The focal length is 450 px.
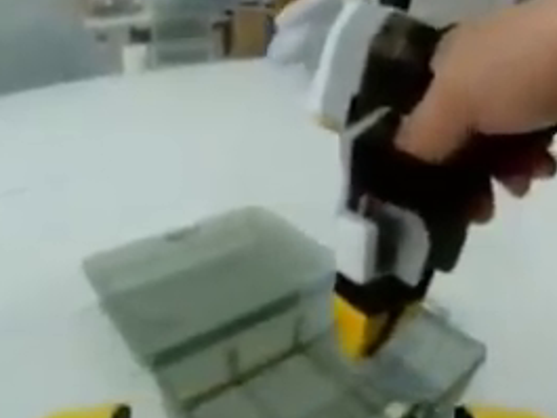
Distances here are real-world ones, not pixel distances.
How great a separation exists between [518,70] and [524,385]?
235 mm

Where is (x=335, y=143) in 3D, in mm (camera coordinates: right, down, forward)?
(86, -100, 673)

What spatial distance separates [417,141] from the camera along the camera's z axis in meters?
0.173

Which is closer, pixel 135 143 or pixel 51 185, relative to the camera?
pixel 51 185

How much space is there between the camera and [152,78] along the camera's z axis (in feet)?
3.426

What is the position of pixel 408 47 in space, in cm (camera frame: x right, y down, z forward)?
(5.8, -7.3, 18.5)

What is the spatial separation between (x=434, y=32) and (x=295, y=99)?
73.2cm

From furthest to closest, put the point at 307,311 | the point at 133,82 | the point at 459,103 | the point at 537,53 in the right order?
the point at 133,82 > the point at 307,311 > the point at 459,103 > the point at 537,53

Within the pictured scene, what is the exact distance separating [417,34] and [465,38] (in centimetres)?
3.2

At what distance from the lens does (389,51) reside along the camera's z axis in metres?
0.183

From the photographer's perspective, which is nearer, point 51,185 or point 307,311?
point 307,311

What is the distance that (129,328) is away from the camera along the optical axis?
25.5 centimetres

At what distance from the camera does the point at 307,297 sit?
29.2 centimetres

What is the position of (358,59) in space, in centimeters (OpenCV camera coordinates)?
(3.4, -6.5, 18.5)

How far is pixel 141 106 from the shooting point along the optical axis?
82.6 centimetres

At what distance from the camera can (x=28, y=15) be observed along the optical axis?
3.488ft

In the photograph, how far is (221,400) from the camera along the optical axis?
25.4 centimetres

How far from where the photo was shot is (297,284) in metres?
0.338

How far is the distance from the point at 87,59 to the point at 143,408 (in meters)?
1.288

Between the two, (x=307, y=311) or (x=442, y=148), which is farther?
(x=307, y=311)

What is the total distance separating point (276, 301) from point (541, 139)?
18.1 centimetres

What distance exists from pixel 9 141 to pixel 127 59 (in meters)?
0.494

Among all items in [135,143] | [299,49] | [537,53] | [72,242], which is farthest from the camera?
[135,143]
